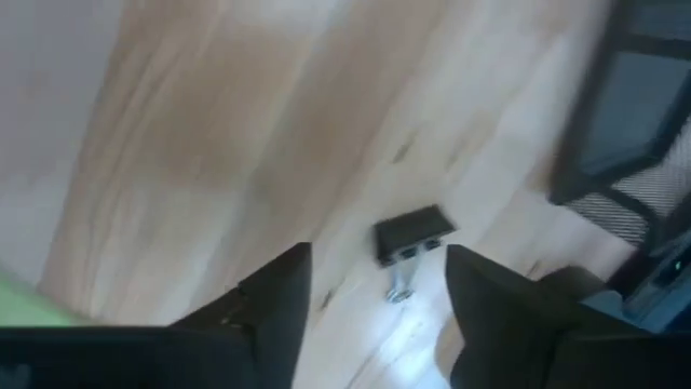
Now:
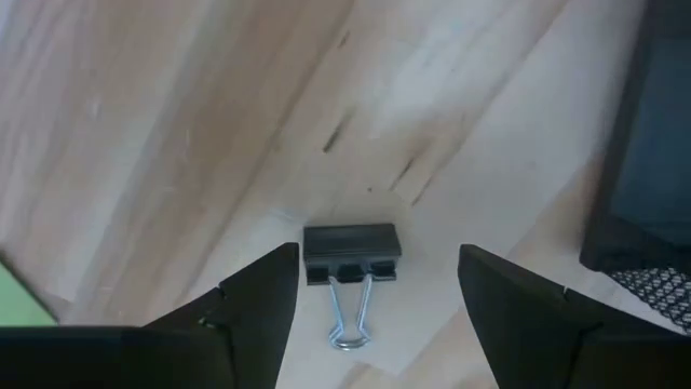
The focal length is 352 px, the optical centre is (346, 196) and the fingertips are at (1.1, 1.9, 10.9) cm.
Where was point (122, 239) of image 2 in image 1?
[224, 267]
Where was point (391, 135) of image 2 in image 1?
[445, 139]
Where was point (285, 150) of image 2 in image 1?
[363, 169]
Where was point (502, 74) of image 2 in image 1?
[520, 81]
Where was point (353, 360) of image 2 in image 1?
[401, 307]
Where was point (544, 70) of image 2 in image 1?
[546, 72]
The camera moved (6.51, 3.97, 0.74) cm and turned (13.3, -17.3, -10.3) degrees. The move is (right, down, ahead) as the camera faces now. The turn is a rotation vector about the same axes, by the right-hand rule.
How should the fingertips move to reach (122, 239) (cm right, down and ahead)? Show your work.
Match in image 1: (224, 267)
Lens distortion: small
With the camera's turn undone = (224, 267) rotated by (-13.3, 17.3, 10.3) degrees = (312, 336)
Disparity in x = 312 − 122 = 190 px
Pixels from centre = 312 − 346 = -34 px
Depth = (focal length × move right − pixels from centre × move ahead) ÷ disparity = (352 × 6.51 − (-34) × 0.74) ÷ 190 = (2291.52 − (-25.16)) ÷ 190 = 2316.68 ÷ 190 = 12.2 cm
Right of the camera = (x − centre x) × depth ÷ focal length = (122 − 346) × 12.2 ÷ 352 = -7.8 cm
Down from the camera = (y − centre y) × depth ÷ focal length = (239 − 196) × 12.2 ÷ 352 = 1.5 cm
Offset = (right, down, depth) − fingertips = (-7.8, 1.5, 12.2) − (1.1, 1.9, 10.9) = (-8.9, -0.4, 1.3) cm
Between the fingers? no
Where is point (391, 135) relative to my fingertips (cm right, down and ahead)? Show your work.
Match in image 1: (445, 139)
Lens distortion: small
With the camera's turn undone = (445, 139) rotated by (-13.3, 17.3, 10.3) degrees = (576, 251)
Disparity in x = 576 − 391 = 185 px
Pixels from centre = 576 − 346 = 230 px
Depth = (focal length × move right − pixels from centre × move ahead) ÷ disparity = (352 × 6.51 − 230 × 0.74) ÷ 185 = (2291.52 − 170.2) ÷ 185 = 2121.32 ÷ 185 = 11.5 cm
Right of the camera = (x − centre x) × depth ÷ focal length = (391 − 346) × 11.5 ÷ 352 = 1.5 cm
Down from the camera = (y − centre y) × depth ÷ focal length = (135 − 196) × 11.5 ÷ 352 = -2.0 cm
Offset = (right, down, depth) − fingertips = (1.5, -2.0, 11.5) − (1.1, 1.9, 10.9) = (0.4, -3.9, 0.6) cm
Between the fingers? no
